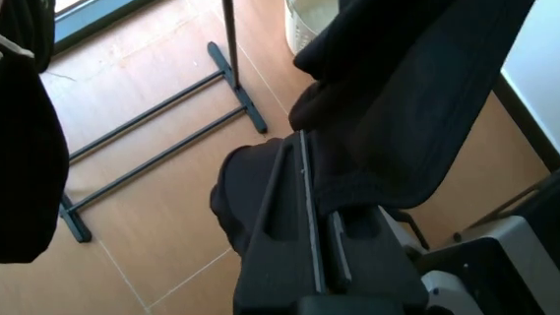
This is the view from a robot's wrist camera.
Operator: What's the 3D distance the surface at (96, 184) to the surface at (529, 84)?
Robot: Roughly 5.6 feet
Operator: Find the depth of the surface at (282, 10).
Robot: Roughly 4.3 feet
Operator: By how much does the camera's distance to the surface at (211, 72) exceed its distance to the surface at (233, 32)?
Robot: Roughly 1.5 feet
Operator: What's the camera's distance to the surface at (79, 87)?
Robot: Roughly 3.8 feet
Operator: What's the depth of the surface at (96, 184) in this frame?
Robot: Roughly 3.8 feet
Operator: depth from camera for the surface at (529, 84)
Robot: Roughly 4.1 feet
Operator: Give me the range from the camera to the surface at (249, 9).
Robot: Roughly 4.3 feet
Operator: How long would a straight line from the surface at (79, 87) to the surface at (233, 32) be?
Robot: Roughly 2.4 feet
